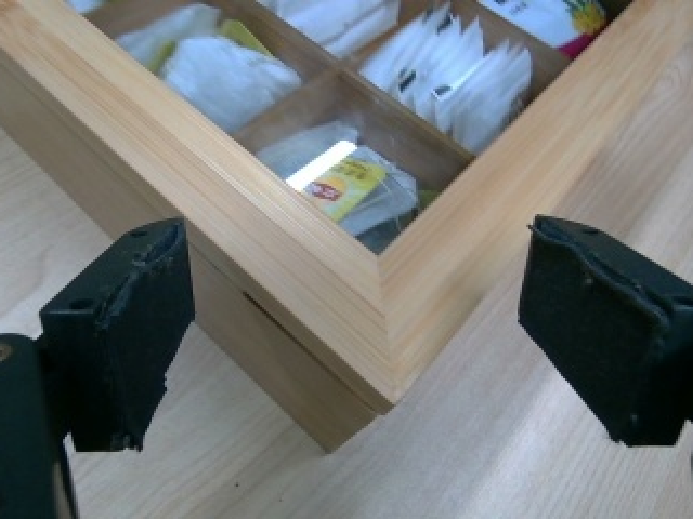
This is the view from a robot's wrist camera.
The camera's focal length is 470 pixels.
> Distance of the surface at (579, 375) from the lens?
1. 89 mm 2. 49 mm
1.
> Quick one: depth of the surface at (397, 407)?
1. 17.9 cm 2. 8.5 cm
1.
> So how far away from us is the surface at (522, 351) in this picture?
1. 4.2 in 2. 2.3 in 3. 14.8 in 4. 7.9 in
4.
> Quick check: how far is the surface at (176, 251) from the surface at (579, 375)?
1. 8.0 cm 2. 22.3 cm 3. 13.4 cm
1.
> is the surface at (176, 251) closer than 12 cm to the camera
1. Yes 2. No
1.
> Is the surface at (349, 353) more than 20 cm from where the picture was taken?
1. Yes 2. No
2.
